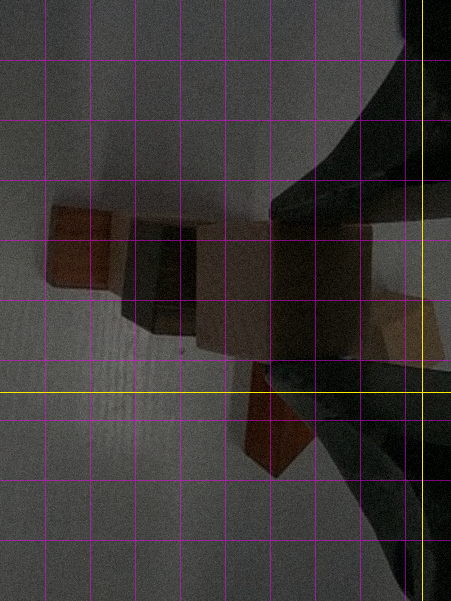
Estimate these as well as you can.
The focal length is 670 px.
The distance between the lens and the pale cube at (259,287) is 5.5 in.
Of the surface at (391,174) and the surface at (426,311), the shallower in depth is the surface at (391,174).
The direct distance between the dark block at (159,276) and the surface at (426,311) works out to 6.2 in.
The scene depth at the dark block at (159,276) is 6.9 in.
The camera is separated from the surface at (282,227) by 5.4 in.
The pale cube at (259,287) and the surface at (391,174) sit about 2.5 in from each other.
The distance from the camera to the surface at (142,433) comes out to 11.0 in.
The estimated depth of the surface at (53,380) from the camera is 10.2 in.
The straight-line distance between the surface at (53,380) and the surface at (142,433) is 1.8 in.
